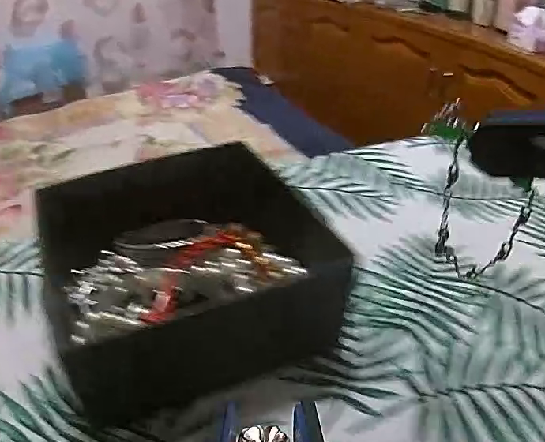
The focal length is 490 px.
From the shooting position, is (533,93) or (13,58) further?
(13,58)

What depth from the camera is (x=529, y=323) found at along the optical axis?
25.2 cm

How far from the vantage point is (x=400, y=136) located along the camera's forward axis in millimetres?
1623

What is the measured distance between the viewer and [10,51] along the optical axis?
1.696 meters

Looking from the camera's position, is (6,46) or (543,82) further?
(6,46)

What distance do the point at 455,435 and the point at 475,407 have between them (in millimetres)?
20

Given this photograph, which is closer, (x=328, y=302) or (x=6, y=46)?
(x=328, y=302)

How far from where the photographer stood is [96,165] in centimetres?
102.5

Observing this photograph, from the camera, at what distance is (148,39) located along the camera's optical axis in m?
1.965

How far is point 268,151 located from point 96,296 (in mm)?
883

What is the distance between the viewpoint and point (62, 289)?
228mm

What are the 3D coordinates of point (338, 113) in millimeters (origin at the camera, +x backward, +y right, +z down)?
(-1876, 257, -428)

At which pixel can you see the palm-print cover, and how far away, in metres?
(542,388), 0.212 metres

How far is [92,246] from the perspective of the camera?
270mm

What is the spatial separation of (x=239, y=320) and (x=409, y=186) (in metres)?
0.231

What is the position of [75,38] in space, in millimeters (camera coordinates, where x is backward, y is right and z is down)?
(-1822, -807, -790)

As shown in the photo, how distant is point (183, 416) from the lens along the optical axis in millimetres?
198

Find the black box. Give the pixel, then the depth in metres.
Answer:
(186, 262), 0.237 metres

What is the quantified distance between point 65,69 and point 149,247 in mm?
1838
